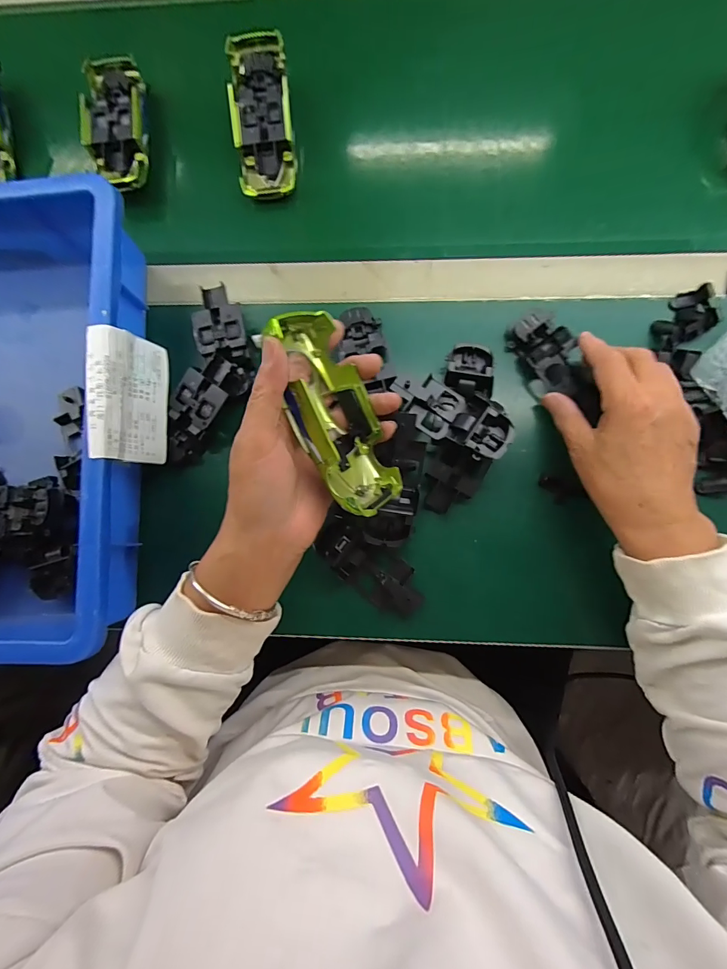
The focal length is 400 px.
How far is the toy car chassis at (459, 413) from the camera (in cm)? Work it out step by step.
Edges: (390, 388), (512, 437)
Physical span ≈ 10.7 cm
Span in pixels = √((512 − 390)² + (437 − 388)²) = 131 px
Distance = focal length × physical span ÷ span in pixels = 400 × 10.7 ÷ 131 = 32.7 cm
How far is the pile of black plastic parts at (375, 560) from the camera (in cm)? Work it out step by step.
Edges: (404, 486), (404, 618)
Physical span ≈ 11.1 cm
Span in pixels = 618 − 486 = 132 px
Distance = focal length × physical span ÷ span in pixels = 400 × 11.1 ÷ 132 = 33.6 cm
